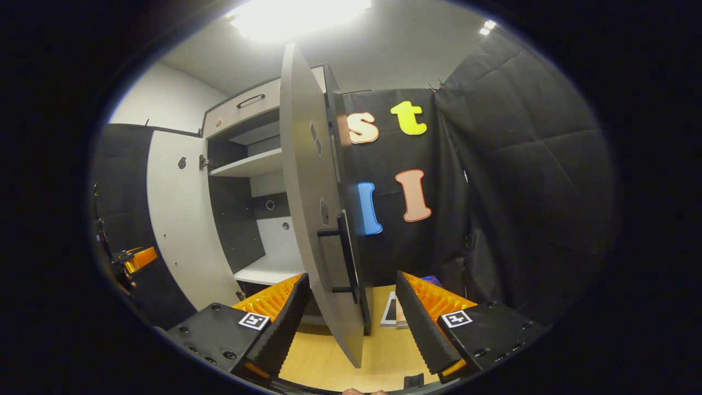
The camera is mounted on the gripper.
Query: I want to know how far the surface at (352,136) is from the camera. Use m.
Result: I'd say 0.898 m.
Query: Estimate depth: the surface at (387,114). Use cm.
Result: It's roughly 90.7 cm from the lens.
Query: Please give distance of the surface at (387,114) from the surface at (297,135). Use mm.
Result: approx 925 mm
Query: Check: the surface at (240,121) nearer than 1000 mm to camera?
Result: yes
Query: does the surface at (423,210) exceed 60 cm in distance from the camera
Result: yes
